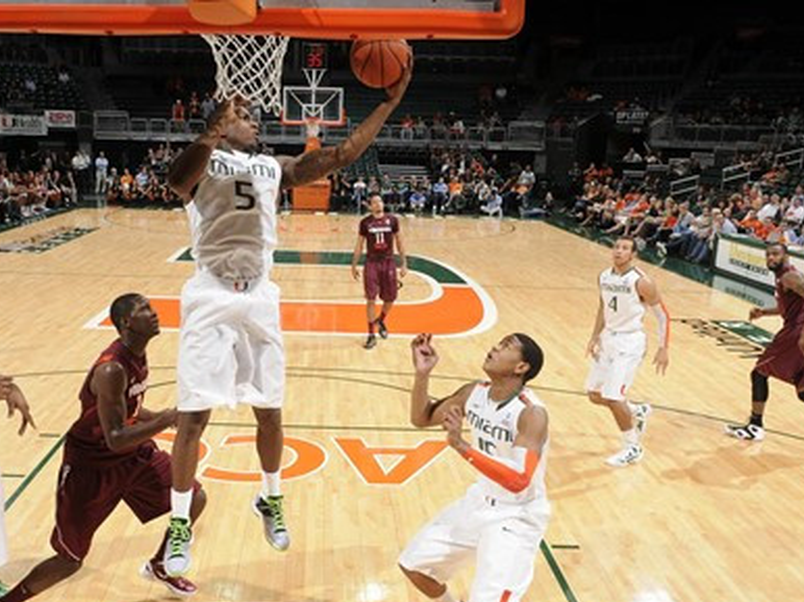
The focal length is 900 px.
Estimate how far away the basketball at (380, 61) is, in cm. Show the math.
Opposite edges: (349, 63), (410, 63)
Real size ≈ 28.3 cm
Size in pixels = 410 - 349 = 61 px
Distance from the camera = focal length * real size / size in pixels = 900 * 28.3 / 61 = 417.5 cm
